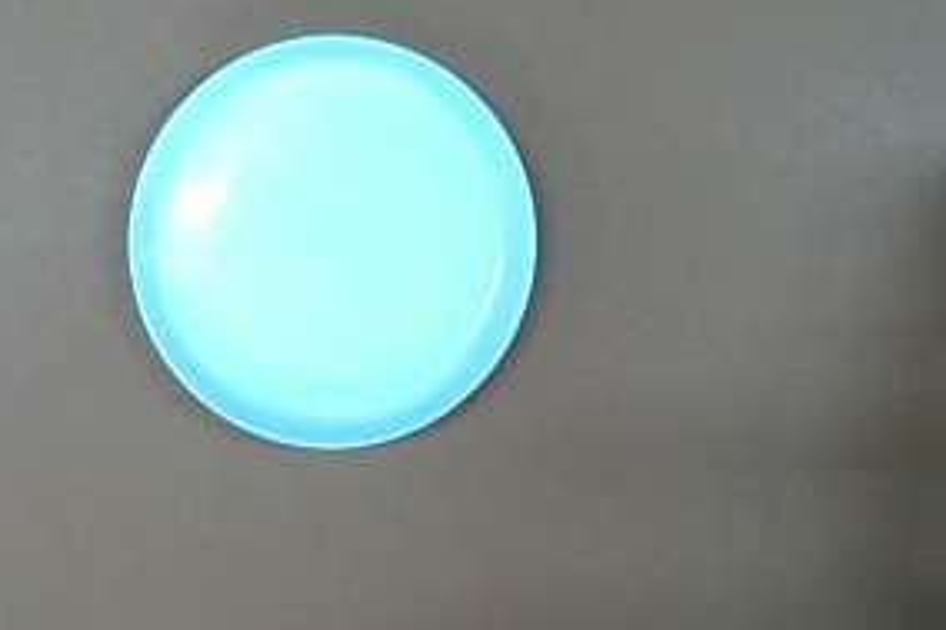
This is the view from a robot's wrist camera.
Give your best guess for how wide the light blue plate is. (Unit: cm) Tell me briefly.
Measured across, the light blue plate comes to 18.5 cm.
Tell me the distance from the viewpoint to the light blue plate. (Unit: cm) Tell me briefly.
The light blue plate is at a depth of 59.9 cm.
